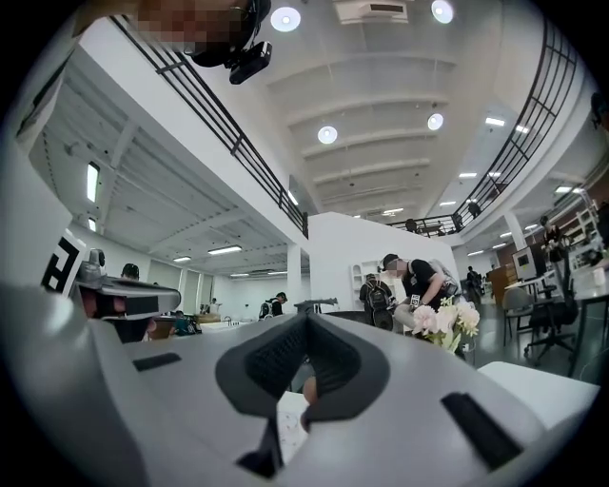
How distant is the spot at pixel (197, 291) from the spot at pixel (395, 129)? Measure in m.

11.590

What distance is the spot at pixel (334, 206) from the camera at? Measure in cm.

866.8

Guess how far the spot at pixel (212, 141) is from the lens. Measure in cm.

134.0

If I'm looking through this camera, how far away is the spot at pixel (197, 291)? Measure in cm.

621.2

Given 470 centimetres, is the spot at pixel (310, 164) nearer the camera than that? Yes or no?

No.

